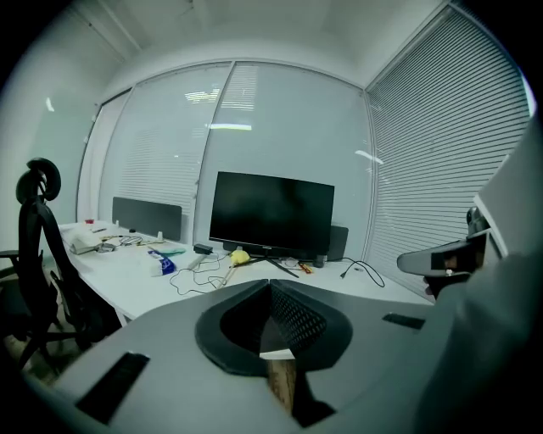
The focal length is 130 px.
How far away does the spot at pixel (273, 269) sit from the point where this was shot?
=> 24.1 inches.
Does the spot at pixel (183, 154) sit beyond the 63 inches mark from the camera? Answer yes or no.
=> No.
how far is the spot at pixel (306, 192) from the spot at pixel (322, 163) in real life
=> 14.1 inches.
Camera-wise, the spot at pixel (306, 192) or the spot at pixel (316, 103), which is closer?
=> The spot at pixel (306, 192).
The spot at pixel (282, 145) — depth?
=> 30.5 inches.
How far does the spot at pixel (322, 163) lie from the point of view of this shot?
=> 31.3 inches.
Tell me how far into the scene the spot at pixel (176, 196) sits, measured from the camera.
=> 29.4 inches.
